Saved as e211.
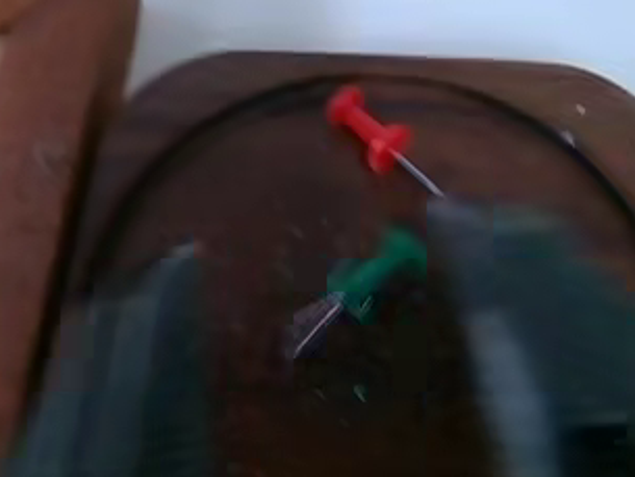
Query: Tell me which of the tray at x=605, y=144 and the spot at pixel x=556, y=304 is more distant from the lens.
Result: The tray at x=605, y=144.
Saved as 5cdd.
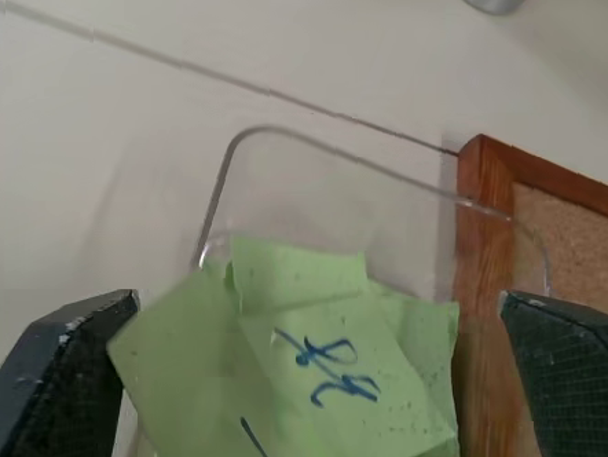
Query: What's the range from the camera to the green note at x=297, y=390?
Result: The green note at x=297, y=390 sits about 14.3 centimetres away.
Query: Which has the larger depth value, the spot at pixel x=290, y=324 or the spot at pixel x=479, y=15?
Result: The spot at pixel x=479, y=15, I'd say.
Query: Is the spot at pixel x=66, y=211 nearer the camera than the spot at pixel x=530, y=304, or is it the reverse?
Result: The spot at pixel x=530, y=304 is closer to the camera.
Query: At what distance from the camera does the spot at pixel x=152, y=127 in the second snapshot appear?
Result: Approximately 20.7 centimetres.
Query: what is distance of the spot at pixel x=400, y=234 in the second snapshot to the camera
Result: About 22.0 centimetres.
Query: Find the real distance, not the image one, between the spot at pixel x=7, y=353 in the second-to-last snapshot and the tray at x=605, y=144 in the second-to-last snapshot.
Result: I get 11.2 centimetres.
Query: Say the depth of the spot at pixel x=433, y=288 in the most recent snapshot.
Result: Estimated at 21.2 centimetres.
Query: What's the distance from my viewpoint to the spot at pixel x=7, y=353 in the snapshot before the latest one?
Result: It's 12.9 centimetres away.
